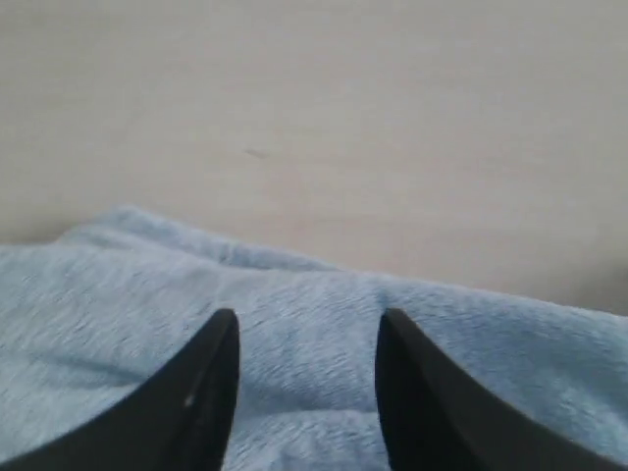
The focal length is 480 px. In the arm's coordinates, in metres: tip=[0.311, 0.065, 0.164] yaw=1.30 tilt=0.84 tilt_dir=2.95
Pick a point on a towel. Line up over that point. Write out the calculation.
Towel: pixel (101, 303)
Going straight down, the gripper lands at: (326, 406)
Error right in the picture ≈ -0.114 m
Error up in the picture ≈ 0.046 m
Picture right, in the arm's axes = (cos(yaw), sin(yaw)) = (cos(1.30), sin(1.30)) = (0.267, 0.964)
Picture up, in the arm's axes = (-sin(yaw), cos(yaw)) = (-0.964, 0.267)
Move = error right × picture right + error up × picture up = -0.114 × (0.267, 0.964) + 0.046 × (-0.964, 0.267) = (-0.075, -0.098) m
New position = tip + move = (0.311, 0.065) + (-0.075, -0.098) = (0.236, -0.033) m
Length of the move = √((-0.075)² + (-0.098)²) = 0.123 m
Lined up to begin with (within 0.02 m)? 0.123 ≥ 0.02, so no
